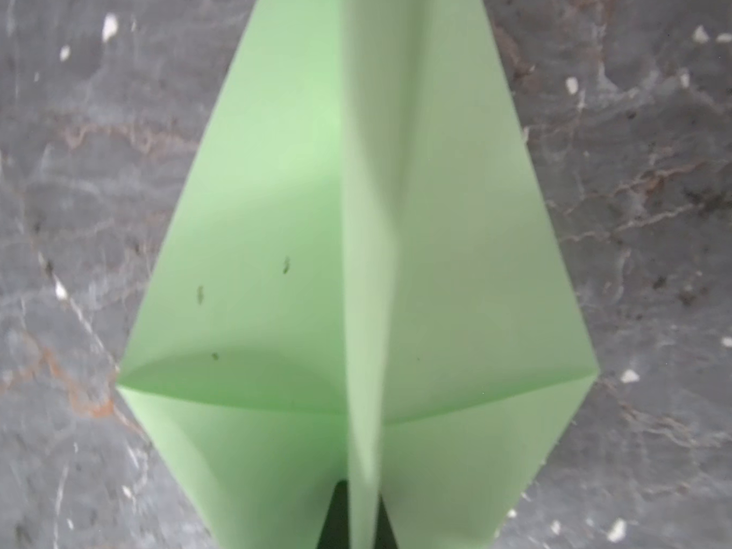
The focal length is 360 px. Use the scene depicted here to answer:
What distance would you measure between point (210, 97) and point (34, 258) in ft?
0.255

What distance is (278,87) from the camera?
0.345ft

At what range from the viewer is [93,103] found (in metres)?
0.111

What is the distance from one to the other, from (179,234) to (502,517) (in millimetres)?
127

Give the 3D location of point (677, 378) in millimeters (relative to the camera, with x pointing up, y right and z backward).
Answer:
(-28, 88, -102)

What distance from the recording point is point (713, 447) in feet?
0.337

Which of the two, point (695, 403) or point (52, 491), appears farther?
point (52, 491)

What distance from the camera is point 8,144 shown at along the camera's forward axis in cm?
11.5

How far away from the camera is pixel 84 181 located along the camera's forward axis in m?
0.114

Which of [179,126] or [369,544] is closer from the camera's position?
[369,544]

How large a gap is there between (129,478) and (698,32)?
8.19 inches

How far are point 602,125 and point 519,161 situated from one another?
0.073ft

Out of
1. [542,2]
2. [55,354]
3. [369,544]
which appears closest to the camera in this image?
[369,544]

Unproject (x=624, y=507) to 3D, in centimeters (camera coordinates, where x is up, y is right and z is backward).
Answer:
(-6.5, 7.7, -10.6)

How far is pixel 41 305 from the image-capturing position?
119 millimetres

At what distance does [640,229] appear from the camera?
10.0 centimetres

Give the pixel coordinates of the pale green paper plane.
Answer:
(267, 282)

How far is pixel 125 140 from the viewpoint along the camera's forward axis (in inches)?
4.38
